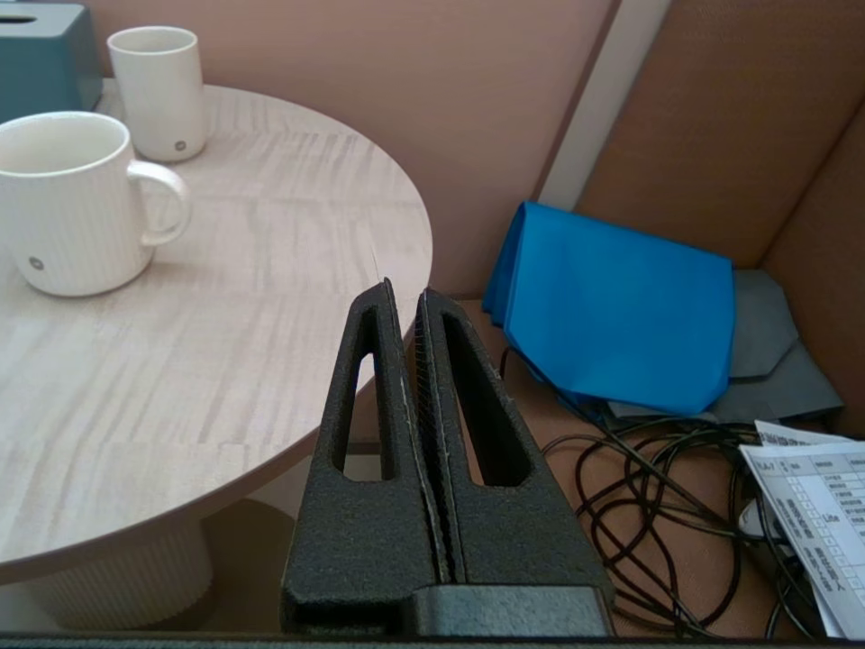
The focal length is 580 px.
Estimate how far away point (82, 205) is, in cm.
35.6
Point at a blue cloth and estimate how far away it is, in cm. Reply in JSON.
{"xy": [610, 303], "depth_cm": 73.3}
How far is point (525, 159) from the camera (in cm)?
82.1
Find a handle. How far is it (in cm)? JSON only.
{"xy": [158, 235], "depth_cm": 41.0}
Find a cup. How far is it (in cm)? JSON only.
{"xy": [77, 228], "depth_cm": 36.4}
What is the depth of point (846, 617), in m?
0.507
